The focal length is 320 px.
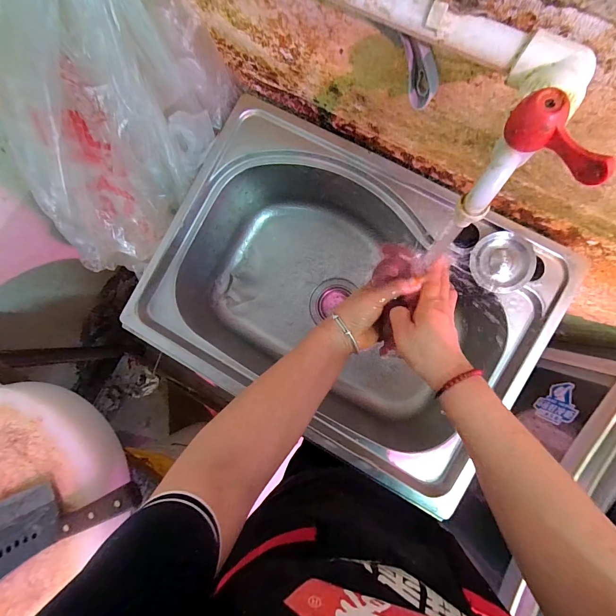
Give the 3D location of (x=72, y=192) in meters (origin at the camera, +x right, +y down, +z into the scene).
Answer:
(-0.333, -0.164, 0.452)

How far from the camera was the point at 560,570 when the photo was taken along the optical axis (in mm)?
249

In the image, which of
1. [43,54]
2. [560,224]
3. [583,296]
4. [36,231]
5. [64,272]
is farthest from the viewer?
[64,272]

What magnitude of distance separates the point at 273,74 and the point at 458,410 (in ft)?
1.729

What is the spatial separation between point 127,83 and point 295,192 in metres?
0.312

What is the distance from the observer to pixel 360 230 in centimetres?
64.0

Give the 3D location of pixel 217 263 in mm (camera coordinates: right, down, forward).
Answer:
(-178, -88, 627)

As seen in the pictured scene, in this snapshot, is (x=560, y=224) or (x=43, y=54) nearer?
(x=43, y=54)

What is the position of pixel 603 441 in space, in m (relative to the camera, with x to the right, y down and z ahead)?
(0.534, 0.241, 0.577)

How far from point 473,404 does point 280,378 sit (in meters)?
0.201

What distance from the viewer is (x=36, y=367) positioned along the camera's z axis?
0.990 metres

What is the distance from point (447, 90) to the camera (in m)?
0.350

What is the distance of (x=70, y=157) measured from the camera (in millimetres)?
434

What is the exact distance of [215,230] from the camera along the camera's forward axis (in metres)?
0.576

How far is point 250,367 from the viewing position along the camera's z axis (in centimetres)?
51.8

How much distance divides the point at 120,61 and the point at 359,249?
17.93 inches

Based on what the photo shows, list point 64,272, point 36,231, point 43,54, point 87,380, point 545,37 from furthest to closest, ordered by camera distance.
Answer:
1. point 87,380
2. point 64,272
3. point 36,231
4. point 43,54
5. point 545,37

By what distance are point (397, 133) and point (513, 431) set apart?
0.403 m

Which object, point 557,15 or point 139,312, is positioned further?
point 139,312

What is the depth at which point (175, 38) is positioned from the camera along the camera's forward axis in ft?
1.346

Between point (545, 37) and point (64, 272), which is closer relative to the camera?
point (545, 37)

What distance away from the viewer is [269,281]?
2.199 feet

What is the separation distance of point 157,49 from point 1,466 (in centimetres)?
67.6
